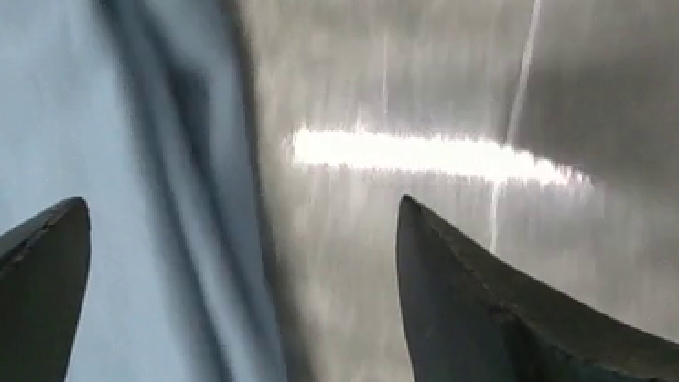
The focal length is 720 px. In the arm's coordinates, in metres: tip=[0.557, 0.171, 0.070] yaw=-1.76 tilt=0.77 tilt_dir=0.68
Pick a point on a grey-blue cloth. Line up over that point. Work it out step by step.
Grey-blue cloth: at (64, 66)
Spot straight below the gripper: (359, 137)
Gap right in the picture ≈ -0.074 m
Gap up in the picture ≈ 0.013 m
Picture right, in the arm's axes = (cos(yaw), sin(yaw)) = (cos(-1.76), sin(-1.76)) = (-0.188, -0.982)
Picture up, in the arm's axes = (-sin(yaw), cos(yaw)) = (0.982, -0.188)
Move = gap right × picture right + gap up × picture up = -0.074 × (-0.188, -0.982) + 0.013 × (0.982, -0.188) = (0.027, 0.070) m
Goal = tip + move = (0.557, 0.171) + (0.027, 0.070) = (0.584, 0.241) m
Length of the move = √(0.027² + 0.070²) = 0.075 m
Lined up already (within 0.02 m)? 0.075 ≥ 0.02, so no
